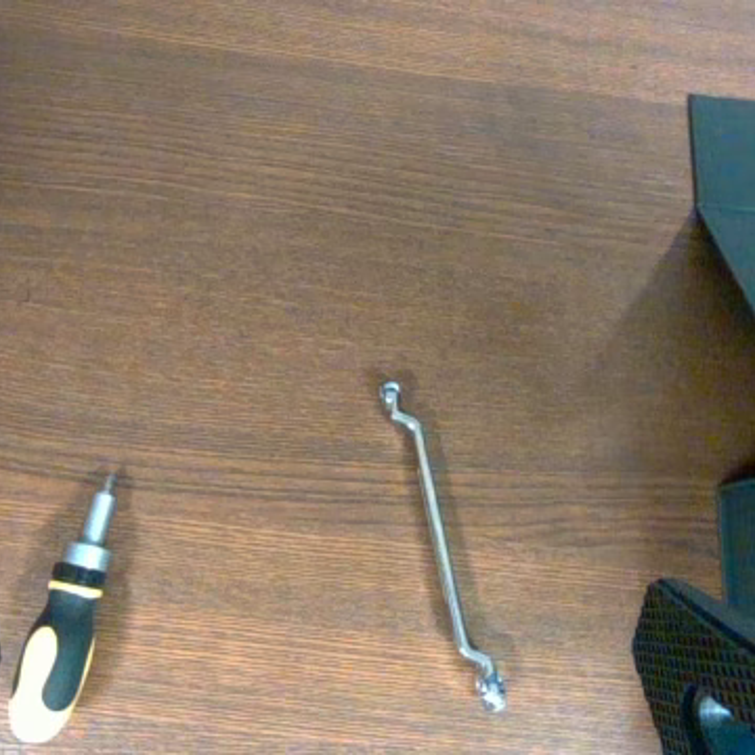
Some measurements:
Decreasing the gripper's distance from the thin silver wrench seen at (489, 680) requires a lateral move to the right.
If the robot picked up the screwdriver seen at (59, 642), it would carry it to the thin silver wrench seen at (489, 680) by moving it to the right in the frame.
